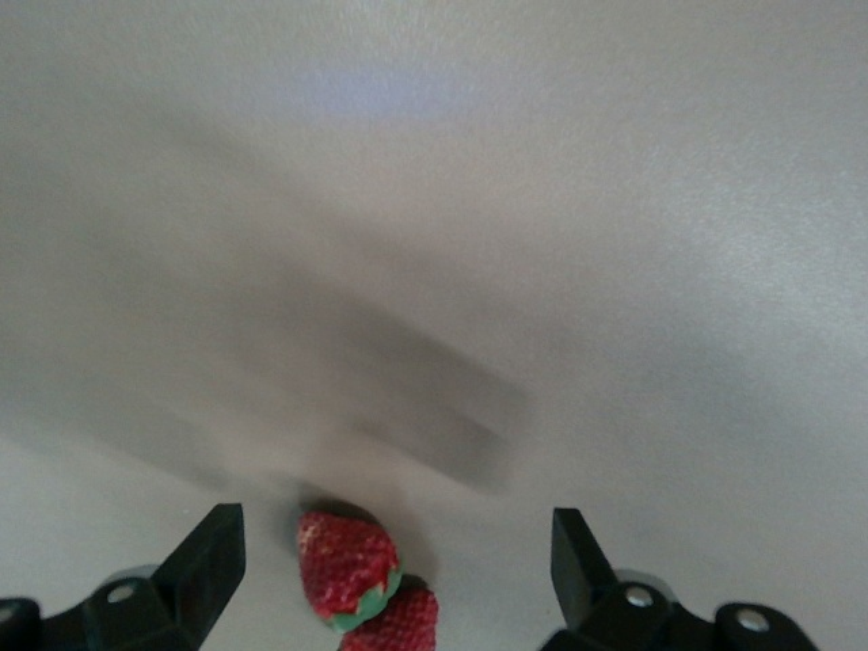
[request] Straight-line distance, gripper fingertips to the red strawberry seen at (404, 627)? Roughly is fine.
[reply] 41mm
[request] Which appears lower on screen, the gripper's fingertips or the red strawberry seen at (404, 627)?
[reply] the red strawberry seen at (404, 627)
